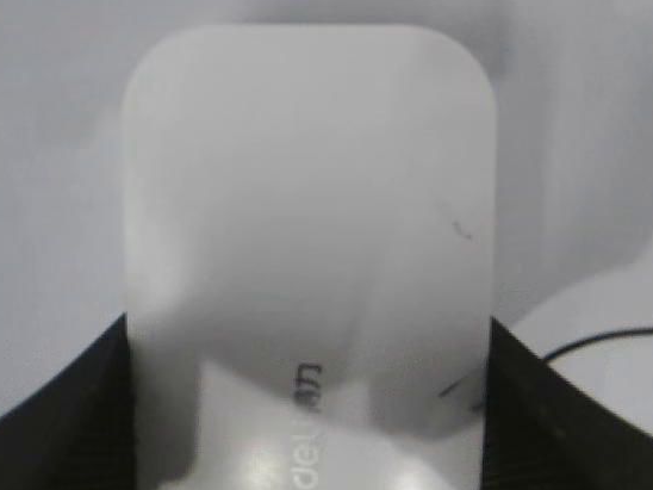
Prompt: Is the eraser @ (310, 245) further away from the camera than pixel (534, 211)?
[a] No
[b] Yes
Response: [a] No

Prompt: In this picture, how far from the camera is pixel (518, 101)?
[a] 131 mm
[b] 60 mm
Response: [a] 131 mm

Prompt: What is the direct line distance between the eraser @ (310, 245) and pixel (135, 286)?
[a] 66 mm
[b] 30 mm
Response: [b] 30 mm

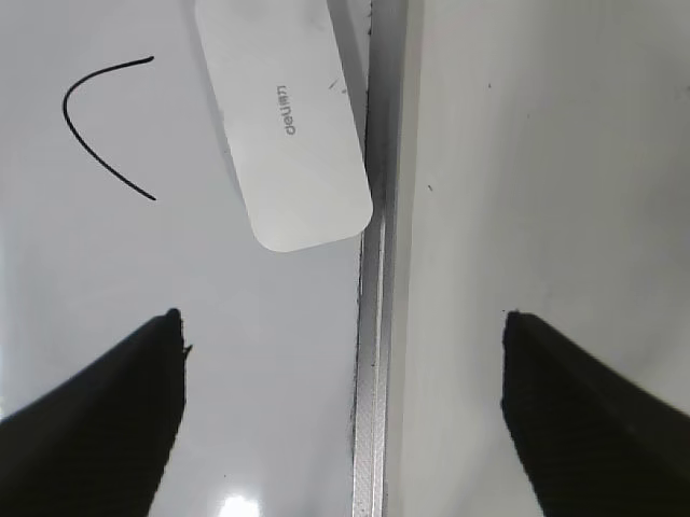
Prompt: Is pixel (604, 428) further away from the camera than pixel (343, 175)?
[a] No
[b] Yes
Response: [a] No

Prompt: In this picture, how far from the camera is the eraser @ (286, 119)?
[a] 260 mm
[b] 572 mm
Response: [a] 260 mm

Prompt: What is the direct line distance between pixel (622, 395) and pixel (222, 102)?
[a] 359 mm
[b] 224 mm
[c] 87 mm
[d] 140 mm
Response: [b] 224 mm

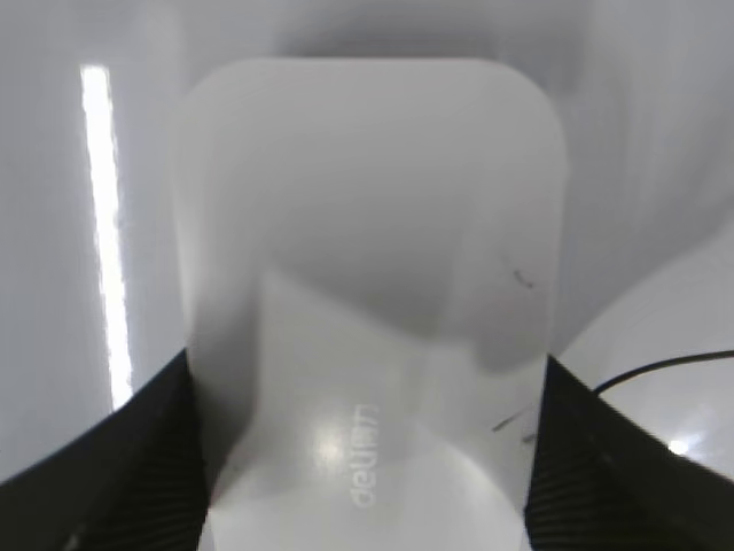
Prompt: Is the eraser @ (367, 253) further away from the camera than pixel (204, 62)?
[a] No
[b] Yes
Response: [a] No

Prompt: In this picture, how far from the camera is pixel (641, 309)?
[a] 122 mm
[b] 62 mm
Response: [a] 122 mm

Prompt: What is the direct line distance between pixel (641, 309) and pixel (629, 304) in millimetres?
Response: 3 mm

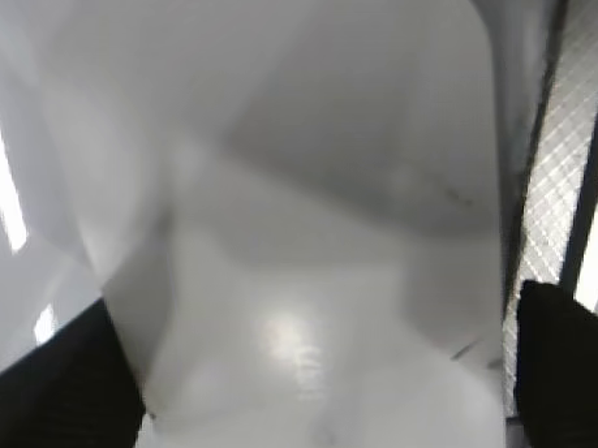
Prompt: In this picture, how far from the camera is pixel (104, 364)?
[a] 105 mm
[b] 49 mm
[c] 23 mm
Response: [a] 105 mm

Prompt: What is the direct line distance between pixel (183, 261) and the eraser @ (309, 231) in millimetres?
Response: 21 mm

